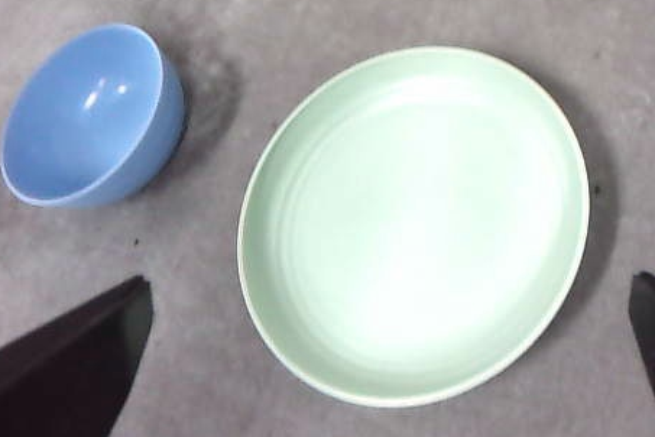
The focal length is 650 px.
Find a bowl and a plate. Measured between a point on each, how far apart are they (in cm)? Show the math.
Bowl: pixel (90, 116), depth ≈ 49.4 cm
Plate: pixel (414, 223), depth ≈ 36.4 cm
Offset in the image plane ≈ 24.8 cm
Depth offset = 49.4 - 36.4 = 13.0 cm
Total distance = sqrt(offset in the image plane^2 + depth offset^2) = sqrt(24.8^2 + 13.0^2) = 28.0 cm
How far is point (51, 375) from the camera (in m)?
0.092
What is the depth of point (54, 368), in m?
0.092
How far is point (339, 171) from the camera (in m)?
0.392
